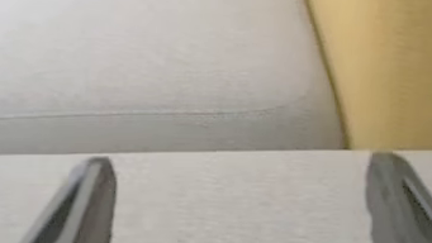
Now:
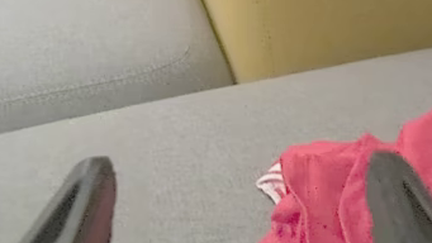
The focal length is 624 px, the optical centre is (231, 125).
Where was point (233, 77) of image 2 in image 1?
[346, 135]
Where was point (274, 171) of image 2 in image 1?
out of view
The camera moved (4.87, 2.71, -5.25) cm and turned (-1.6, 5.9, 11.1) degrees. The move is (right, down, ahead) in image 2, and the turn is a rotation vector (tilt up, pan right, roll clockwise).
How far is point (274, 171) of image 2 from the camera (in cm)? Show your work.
In image 1: out of view, so can't triangulate
Depth by eye ≈ 36.2 cm
